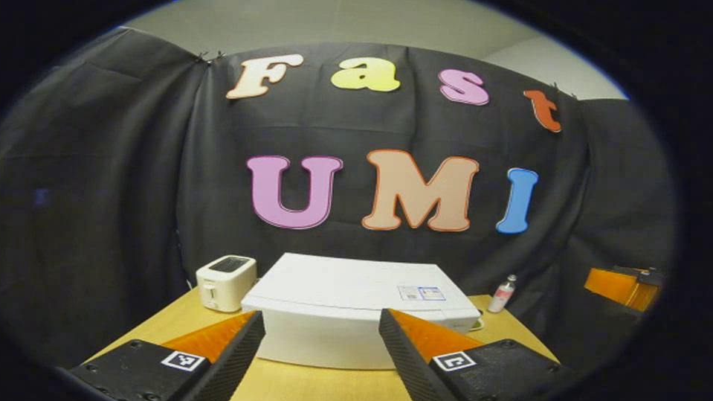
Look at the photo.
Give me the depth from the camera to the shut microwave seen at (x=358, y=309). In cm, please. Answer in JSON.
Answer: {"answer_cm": 34.7}
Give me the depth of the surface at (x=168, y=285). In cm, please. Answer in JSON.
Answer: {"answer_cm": 63.0}
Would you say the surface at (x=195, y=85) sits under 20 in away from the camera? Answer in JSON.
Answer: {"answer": false}
